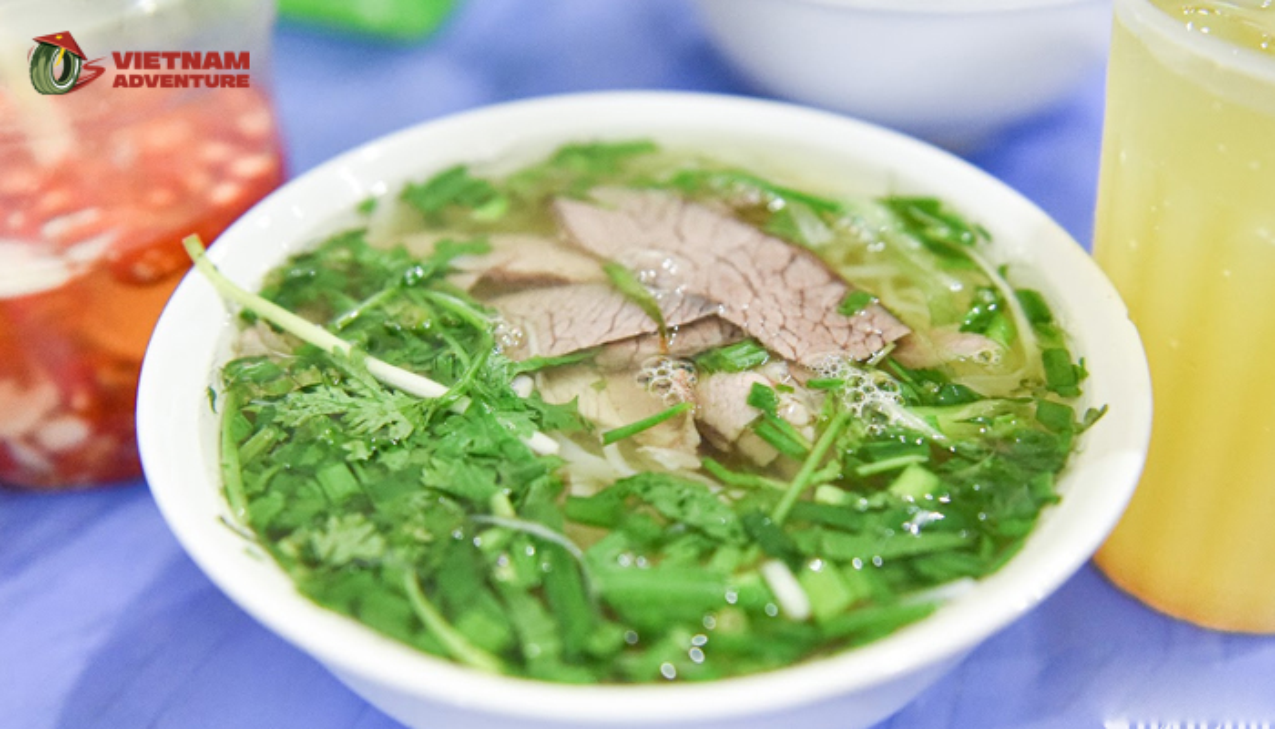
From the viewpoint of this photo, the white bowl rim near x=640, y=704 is 26.3 cm away.
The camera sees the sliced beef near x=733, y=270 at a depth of 37.5 cm.
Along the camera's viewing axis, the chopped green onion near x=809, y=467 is 31.8 cm out.
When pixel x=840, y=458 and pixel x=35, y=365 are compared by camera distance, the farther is pixel x=35, y=365.
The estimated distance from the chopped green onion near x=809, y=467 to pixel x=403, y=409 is 8.1 cm.
